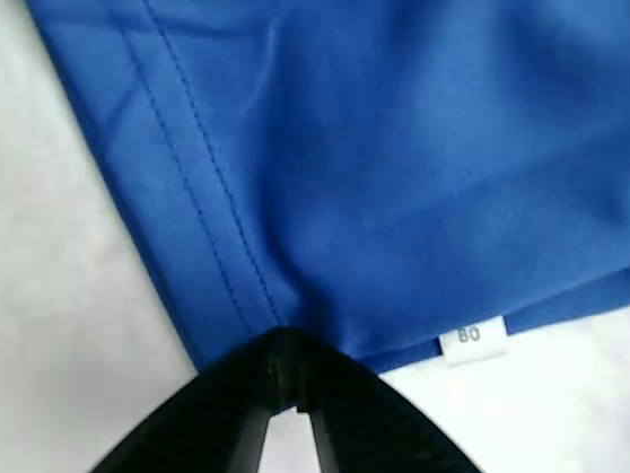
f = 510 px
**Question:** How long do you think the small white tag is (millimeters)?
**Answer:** Somewhere around 15 mm.

